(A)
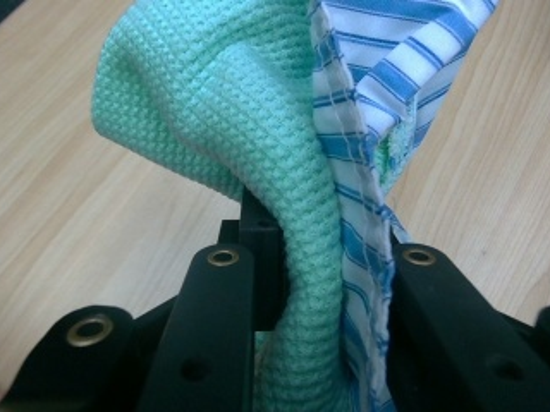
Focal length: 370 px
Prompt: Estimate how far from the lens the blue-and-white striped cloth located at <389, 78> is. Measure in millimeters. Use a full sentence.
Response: The camera's distance to the blue-and-white striped cloth located at <389, 78> comes out to 83 mm.

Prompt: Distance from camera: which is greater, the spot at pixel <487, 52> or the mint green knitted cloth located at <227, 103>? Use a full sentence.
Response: From the camera's viewpoint, the farther of the spot at pixel <487, 52> and the mint green knitted cloth located at <227, 103> is the spot at pixel <487, 52>.

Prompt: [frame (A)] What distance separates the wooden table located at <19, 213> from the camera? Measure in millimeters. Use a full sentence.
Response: The distance from the camera to the wooden table located at <19, 213> is 270 mm.

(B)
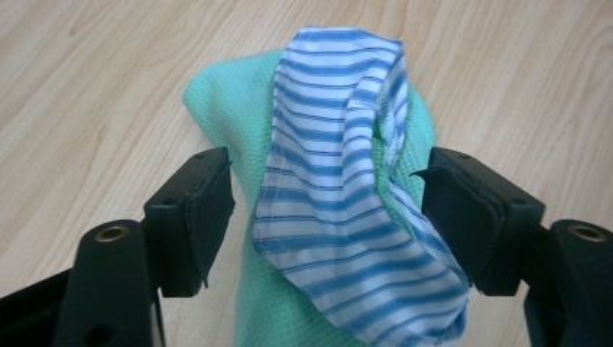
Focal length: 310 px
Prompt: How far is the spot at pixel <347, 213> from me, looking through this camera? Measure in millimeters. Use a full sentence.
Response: Along the camera's viewing axis, the spot at pixel <347, 213> is 125 mm out.

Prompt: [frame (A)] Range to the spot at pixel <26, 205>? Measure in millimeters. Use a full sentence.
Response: By my estimate, the spot at pixel <26, 205> is 272 mm from the camera.

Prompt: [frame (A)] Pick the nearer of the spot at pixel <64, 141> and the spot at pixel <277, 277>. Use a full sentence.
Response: Between the spot at pixel <64, 141> and the spot at pixel <277, 277>, the lens is nearest to the spot at pixel <277, 277>.

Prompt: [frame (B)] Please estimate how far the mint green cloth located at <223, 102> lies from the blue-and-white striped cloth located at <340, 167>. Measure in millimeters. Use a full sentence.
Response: From the mint green cloth located at <223, 102> to the blue-and-white striped cloth located at <340, 167> it is 63 mm.

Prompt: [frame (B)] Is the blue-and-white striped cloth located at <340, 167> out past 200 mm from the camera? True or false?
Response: false

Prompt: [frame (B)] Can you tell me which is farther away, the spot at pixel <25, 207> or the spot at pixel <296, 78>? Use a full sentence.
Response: Comparing the spot at pixel <25, 207> with the spot at pixel <296, 78>, the object at greater depth is the spot at pixel <25, 207>.

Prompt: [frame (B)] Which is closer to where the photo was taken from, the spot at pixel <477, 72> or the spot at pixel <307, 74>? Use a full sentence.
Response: Of the spot at pixel <307, 74> and the spot at pixel <477, 72>, the one nearer the lens is the spot at pixel <307, 74>.

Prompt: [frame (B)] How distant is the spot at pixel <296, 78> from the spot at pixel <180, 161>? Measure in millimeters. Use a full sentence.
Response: Measured in 3D, the distance from the spot at pixel <180, 161> to the spot at pixel <296, 78> is 85 mm.

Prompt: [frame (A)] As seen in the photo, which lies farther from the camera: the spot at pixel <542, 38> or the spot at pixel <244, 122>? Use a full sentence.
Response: Seen from the camera, of the spot at pixel <542, 38> and the spot at pixel <244, 122> the further one is the spot at pixel <542, 38>.

